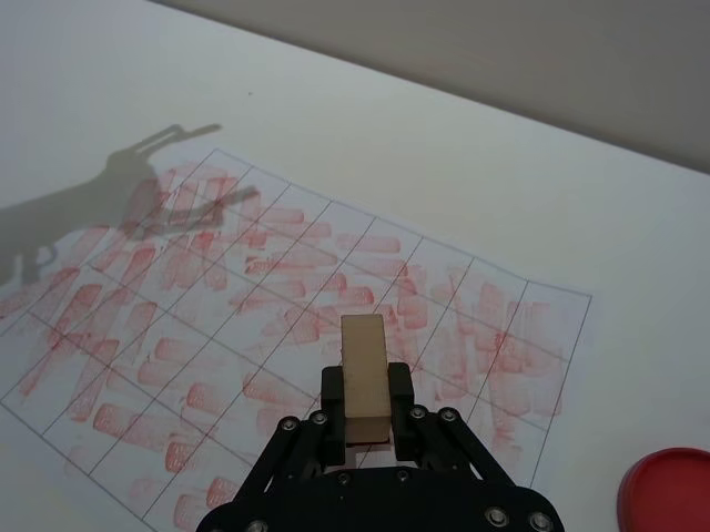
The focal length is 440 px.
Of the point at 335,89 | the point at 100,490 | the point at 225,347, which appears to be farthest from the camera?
the point at 335,89

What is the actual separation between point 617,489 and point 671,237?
0.153 metres

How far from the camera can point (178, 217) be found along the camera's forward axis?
287mm

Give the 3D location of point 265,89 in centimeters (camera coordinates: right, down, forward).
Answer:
(-7.3, -14.6, 35.9)

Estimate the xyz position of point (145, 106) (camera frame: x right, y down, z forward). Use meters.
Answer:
(-0.171, -0.131, 0.355)

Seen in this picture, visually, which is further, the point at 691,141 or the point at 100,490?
the point at 691,141

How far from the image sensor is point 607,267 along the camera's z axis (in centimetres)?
24.6

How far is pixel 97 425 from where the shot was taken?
0.210 m

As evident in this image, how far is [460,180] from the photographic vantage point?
0.292 m

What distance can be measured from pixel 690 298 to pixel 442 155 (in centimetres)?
16.9

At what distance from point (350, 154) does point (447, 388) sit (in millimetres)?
178

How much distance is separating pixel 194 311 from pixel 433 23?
0.267 m

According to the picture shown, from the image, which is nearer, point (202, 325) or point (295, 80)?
point (202, 325)

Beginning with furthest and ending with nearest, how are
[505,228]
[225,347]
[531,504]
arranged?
[505,228]
[225,347]
[531,504]

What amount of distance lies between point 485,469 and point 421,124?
25.9 cm

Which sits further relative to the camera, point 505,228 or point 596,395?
point 505,228

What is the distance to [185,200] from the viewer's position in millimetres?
297

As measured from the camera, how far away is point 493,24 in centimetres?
30.1

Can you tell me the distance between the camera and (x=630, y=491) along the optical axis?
170mm

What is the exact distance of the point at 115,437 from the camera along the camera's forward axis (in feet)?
0.676

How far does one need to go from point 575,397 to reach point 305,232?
17.3cm

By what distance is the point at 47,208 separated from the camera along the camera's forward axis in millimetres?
297

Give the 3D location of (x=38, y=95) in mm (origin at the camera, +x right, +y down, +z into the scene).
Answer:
(-270, -146, 370)
